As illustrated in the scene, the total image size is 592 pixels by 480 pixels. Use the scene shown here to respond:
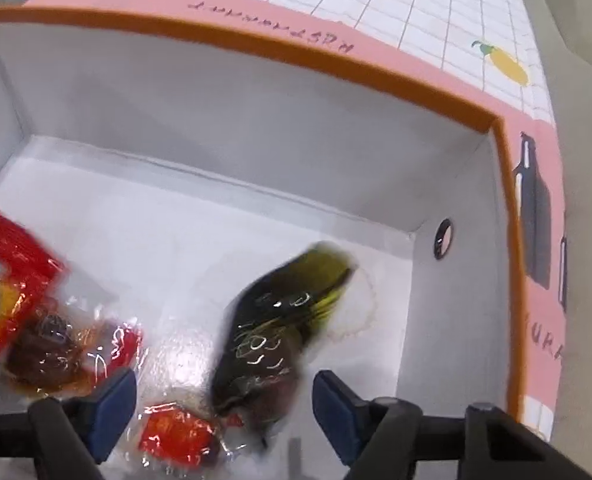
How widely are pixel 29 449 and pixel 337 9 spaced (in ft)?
1.53

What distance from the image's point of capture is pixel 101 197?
0.25 meters

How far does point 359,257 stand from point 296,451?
11.9 cm

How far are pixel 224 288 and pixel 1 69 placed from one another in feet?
0.64

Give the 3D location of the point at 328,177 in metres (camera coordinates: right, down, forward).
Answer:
(0.019, -0.036, 0.254)

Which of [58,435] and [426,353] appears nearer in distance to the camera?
[58,435]

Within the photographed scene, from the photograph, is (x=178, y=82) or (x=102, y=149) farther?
(x=102, y=149)

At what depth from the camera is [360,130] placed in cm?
22.0

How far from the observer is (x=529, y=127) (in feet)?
1.26

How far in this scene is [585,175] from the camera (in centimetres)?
38.8

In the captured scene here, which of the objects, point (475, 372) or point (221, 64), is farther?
point (221, 64)

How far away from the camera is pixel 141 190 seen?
0.26 metres

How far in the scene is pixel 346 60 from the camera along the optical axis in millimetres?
188

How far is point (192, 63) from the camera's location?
20.2 centimetres

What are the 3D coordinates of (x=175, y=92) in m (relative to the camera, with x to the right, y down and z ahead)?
(-0.061, -0.079, 0.219)

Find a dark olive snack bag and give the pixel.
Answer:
(280, 325)

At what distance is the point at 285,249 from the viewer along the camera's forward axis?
26.0 centimetres

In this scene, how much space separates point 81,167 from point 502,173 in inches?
9.64
